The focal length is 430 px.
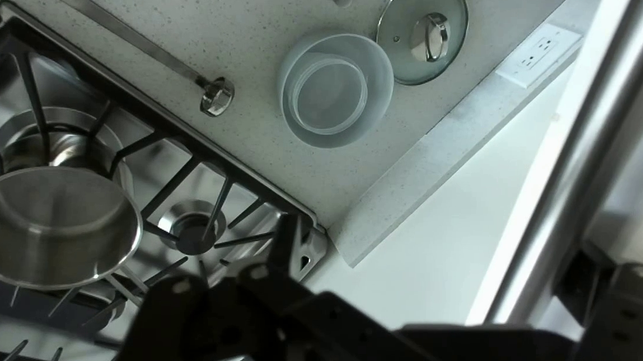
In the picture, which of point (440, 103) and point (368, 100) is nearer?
point (368, 100)

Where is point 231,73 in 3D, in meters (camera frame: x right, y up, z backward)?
(-0.127, 0.151, -0.610)

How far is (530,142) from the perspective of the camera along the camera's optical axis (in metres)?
0.69

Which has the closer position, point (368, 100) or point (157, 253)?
point (368, 100)

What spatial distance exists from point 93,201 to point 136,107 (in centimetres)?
13.7

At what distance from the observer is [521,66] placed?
751 mm

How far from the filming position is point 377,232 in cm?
77.6

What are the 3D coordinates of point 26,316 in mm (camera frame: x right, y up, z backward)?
(-449, -207, -666)

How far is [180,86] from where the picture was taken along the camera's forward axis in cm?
59.2

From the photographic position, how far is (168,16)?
0.54 meters

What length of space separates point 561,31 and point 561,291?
74.8 centimetres

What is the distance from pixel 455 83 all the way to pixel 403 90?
0.11 m

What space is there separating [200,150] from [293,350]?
563 millimetres

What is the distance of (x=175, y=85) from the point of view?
589 mm

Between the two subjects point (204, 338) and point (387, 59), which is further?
point (387, 59)

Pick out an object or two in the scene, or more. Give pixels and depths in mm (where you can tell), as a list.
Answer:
- handle bar (587, 148)
- counter (248, 31): 587 mm

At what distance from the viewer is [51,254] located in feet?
1.79

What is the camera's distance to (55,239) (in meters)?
0.57
